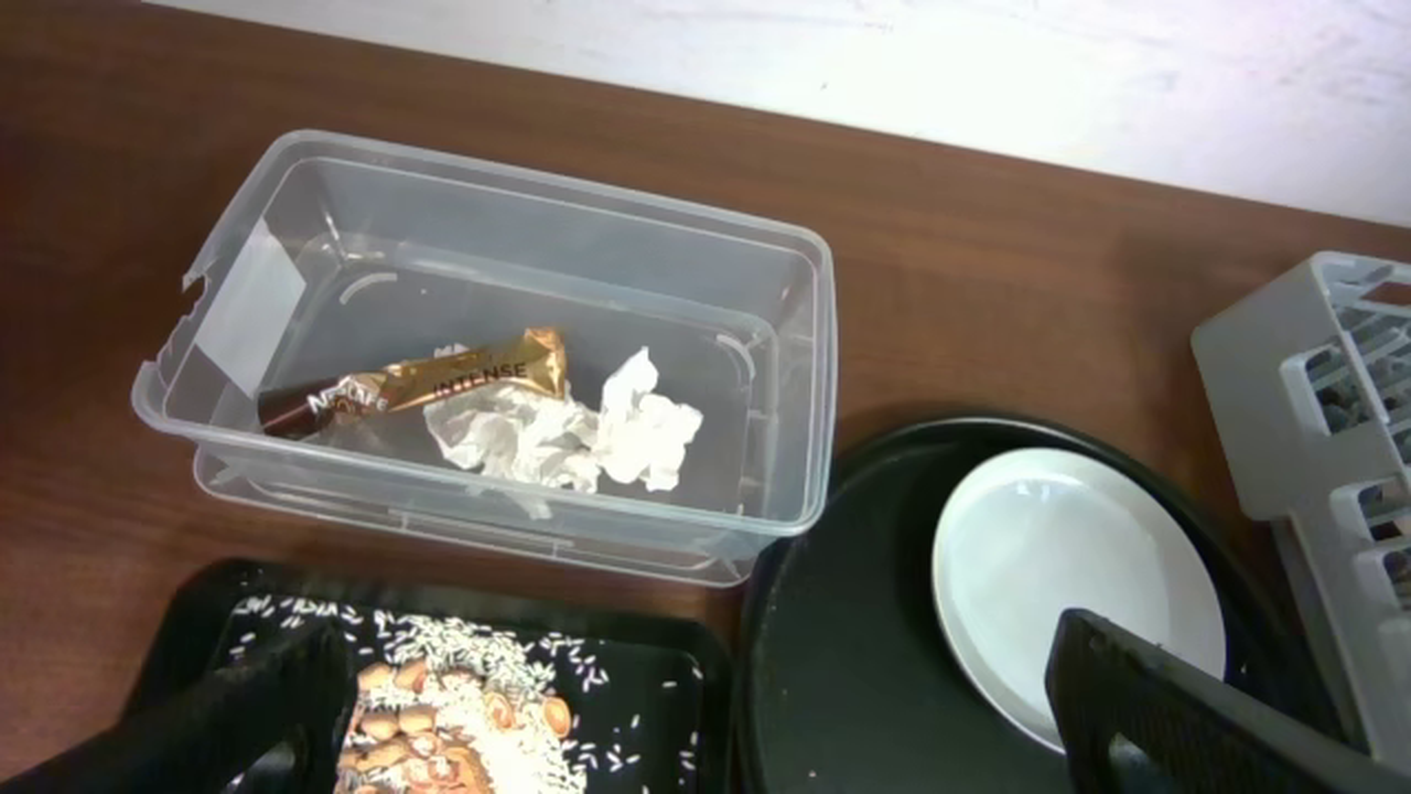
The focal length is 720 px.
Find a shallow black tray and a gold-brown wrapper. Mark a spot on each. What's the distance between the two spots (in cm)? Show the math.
Shallow black tray: at (865, 715), depth: about 39.7 cm
Gold-brown wrapper: at (525, 362), depth: about 40.5 cm
Offset in the image plane: about 27.4 cm
Depth offset = 40.5 - 39.7 = 0.8 cm
Distance = sqrt(offset in the image plane^2 + depth offset^2) = sqrt(27.4^2 + 0.8^2) = 27.4 cm
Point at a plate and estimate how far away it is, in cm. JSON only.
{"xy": [1061, 539], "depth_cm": 46.4}
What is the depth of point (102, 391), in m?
0.41
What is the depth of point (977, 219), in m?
0.60
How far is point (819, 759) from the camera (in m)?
0.38
